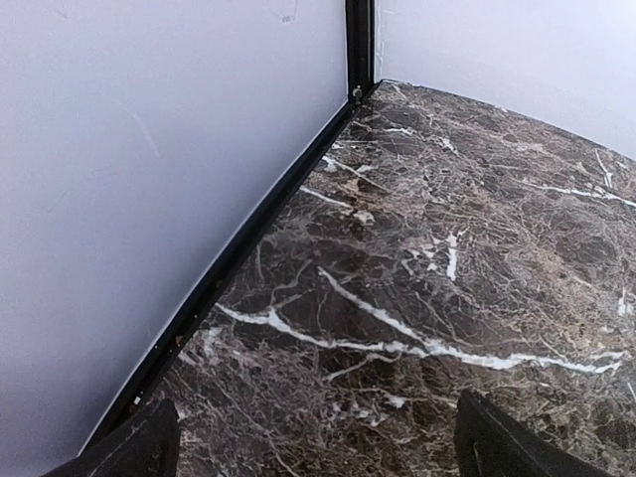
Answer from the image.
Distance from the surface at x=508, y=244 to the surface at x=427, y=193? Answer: 0.077 m
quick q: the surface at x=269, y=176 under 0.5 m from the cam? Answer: yes
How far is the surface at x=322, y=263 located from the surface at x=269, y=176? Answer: 0.136 m
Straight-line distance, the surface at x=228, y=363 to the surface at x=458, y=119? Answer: 0.325 m
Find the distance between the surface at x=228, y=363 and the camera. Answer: 0.189 m
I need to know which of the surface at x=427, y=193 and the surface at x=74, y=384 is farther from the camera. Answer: the surface at x=427, y=193
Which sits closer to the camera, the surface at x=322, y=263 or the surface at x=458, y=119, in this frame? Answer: the surface at x=322, y=263
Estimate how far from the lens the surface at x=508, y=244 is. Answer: 0.225 m
